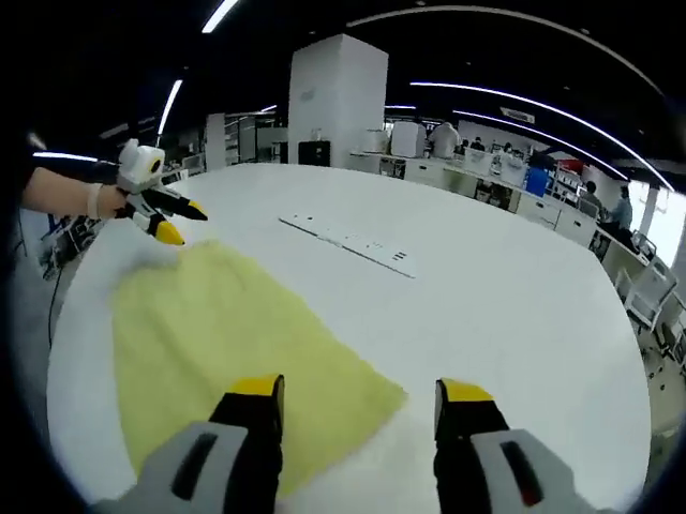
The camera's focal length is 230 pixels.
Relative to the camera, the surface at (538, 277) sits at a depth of 28.6 centimetres.
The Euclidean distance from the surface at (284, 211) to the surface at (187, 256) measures 23.6 centimetres.
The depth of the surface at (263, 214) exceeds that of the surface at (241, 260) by 17.1 centimetres.
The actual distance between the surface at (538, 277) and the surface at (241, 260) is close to 45.4 centimetres.
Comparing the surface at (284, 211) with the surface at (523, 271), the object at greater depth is the surface at (284, 211).
